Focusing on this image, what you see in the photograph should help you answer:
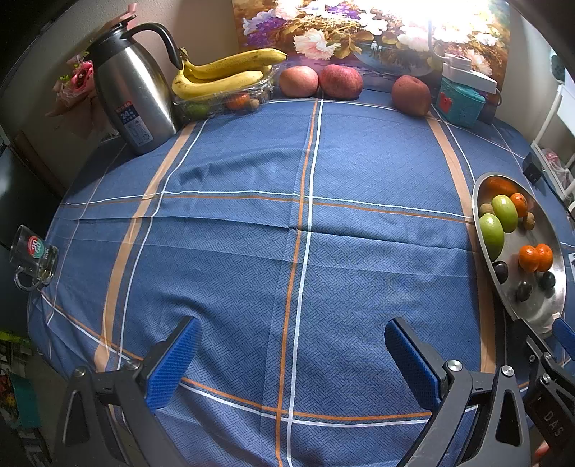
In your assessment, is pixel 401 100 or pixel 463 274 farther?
pixel 401 100

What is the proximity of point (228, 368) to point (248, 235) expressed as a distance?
0.428 feet

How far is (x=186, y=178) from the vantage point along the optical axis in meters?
0.266

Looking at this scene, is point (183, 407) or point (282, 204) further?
point (282, 204)

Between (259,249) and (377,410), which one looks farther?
(259,249)

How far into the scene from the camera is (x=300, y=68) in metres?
0.291

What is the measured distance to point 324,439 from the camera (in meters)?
0.134

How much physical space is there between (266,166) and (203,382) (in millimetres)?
250

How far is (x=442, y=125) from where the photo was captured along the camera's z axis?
0.914 feet

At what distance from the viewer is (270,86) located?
0.982 ft

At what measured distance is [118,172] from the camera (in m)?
0.313

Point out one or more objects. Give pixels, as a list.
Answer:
- glass mug [34, 257]
- steel thermos jug [131, 84]

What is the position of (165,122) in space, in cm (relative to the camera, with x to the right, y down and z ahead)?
(-22.7, -23.7, 30.3)

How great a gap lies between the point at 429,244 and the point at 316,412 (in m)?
0.194

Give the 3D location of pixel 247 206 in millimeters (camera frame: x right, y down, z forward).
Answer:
(-48, -51, 236)

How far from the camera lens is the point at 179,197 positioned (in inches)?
10.02

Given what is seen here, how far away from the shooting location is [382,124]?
0.280 m
